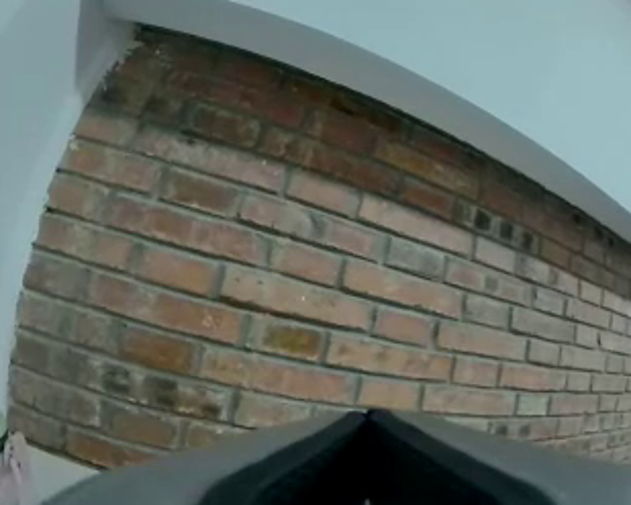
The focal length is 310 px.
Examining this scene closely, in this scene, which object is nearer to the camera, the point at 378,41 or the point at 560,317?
the point at 378,41

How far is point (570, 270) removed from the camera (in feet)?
1.941

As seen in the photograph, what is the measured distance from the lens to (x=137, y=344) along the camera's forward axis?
41.2 cm

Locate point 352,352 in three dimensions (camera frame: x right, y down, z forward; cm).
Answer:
(5.6, 15.9, 47.0)

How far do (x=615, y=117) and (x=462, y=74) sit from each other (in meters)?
0.514

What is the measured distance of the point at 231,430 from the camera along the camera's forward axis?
0.420 metres

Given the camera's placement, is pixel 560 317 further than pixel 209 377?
Yes

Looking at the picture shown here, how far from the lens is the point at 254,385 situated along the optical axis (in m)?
0.436

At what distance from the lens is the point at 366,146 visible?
20.37 inches

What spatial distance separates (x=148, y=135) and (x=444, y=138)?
0.522 metres

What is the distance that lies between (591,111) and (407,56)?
0.475m

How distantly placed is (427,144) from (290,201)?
0.286m

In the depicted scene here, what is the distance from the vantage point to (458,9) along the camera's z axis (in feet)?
1.387

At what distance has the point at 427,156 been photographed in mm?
541

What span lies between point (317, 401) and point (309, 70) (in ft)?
1.688

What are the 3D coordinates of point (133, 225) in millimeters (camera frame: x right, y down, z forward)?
(-266, -40, 431)

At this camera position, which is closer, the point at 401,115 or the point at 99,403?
the point at 99,403

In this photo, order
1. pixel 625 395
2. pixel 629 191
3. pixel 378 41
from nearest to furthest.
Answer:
pixel 378 41, pixel 629 191, pixel 625 395

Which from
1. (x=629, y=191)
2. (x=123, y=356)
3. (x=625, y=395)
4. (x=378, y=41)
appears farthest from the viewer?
(x=625, y=395)

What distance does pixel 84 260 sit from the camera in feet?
1.345

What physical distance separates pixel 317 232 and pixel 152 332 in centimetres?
28.5

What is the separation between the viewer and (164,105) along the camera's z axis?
0.458m

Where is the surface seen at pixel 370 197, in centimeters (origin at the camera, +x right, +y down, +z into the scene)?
(9.1, -9.4, 50.8)
